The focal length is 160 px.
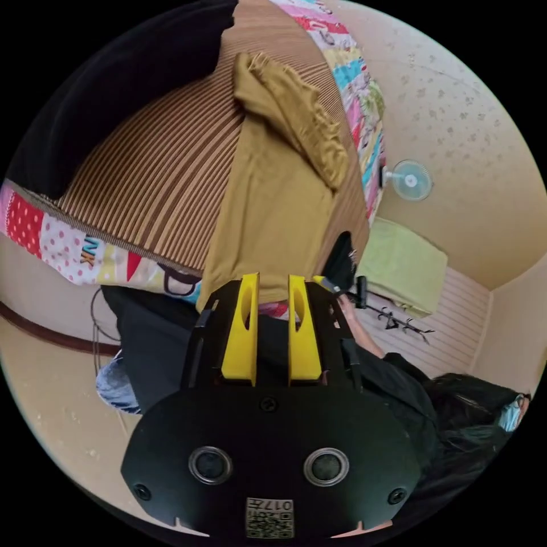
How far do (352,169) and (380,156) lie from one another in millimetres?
973

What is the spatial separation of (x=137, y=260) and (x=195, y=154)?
23.4 centimetres

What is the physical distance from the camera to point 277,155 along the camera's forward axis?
37.7 centimetres

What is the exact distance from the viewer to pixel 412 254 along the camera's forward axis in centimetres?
215.9

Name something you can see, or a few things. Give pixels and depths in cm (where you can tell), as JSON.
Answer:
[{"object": "cream patterned wall", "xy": [466, 125]}, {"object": "wall fan", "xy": [410, 179]}, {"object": "green cloth", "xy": [401, 264], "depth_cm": 224.6}]

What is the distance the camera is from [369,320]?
105.63 inches

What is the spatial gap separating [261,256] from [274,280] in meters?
0.120

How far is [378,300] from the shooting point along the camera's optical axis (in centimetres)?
265.4

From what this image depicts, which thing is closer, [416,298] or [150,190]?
[150,190]

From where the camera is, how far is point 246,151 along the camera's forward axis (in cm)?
30.8

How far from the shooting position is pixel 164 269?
279 millimetres

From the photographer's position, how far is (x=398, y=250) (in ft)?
7.416

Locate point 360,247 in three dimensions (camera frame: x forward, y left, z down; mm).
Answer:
(1410, -809, -305)

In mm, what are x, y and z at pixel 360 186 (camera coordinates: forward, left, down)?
(965, -617, -677)

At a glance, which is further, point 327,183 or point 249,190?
point 327,183

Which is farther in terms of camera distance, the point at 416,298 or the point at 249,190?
the point at 416,298

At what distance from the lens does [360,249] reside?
1441 millimetres

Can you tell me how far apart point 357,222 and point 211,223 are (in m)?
1.158
